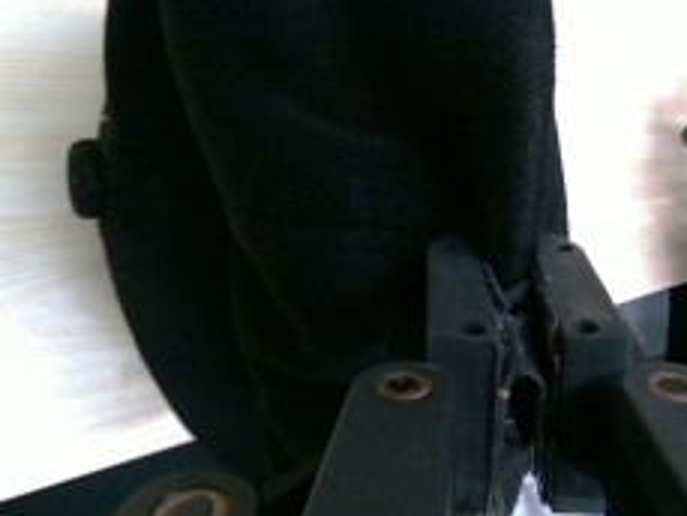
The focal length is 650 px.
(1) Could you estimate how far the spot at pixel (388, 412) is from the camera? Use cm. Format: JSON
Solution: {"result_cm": 6.8}
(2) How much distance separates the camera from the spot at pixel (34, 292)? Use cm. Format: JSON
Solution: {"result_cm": 26.4}
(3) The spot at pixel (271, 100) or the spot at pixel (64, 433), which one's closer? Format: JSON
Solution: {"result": "spot at pixel (271, 100)"}
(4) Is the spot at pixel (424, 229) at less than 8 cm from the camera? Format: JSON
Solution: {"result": false}
